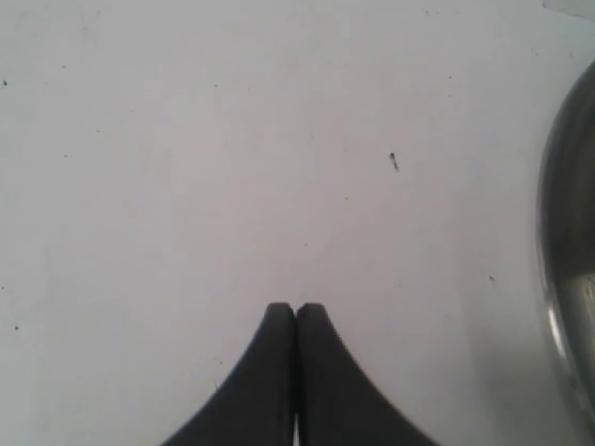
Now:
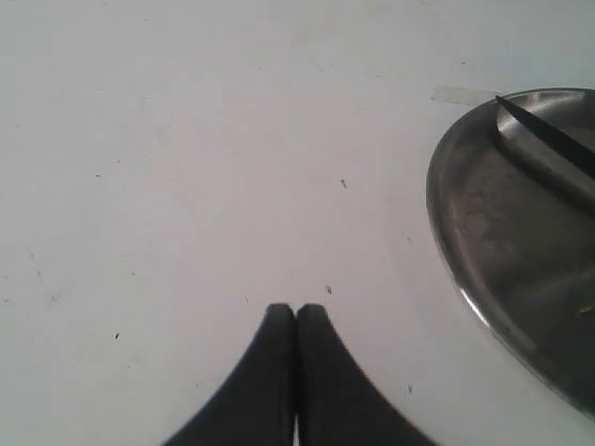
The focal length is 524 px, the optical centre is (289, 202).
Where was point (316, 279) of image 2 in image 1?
hidden
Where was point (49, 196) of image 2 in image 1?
out of view
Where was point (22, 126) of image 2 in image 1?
out of view
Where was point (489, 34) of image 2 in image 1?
out of view
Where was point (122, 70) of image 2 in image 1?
out of view
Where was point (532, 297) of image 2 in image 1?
out of view
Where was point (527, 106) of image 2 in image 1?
out of view
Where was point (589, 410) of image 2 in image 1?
out of view
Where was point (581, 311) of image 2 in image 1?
out of view
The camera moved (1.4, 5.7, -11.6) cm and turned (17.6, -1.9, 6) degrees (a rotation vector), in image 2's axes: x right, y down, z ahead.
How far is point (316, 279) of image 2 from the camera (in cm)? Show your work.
Same point in image 1: hidden, so can't triangulate
Depth by eye: about 26.0 cm
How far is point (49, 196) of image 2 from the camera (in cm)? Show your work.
Same point in image 1: out of view, so can't triangulate
Depth by eye: about 28.5 cm
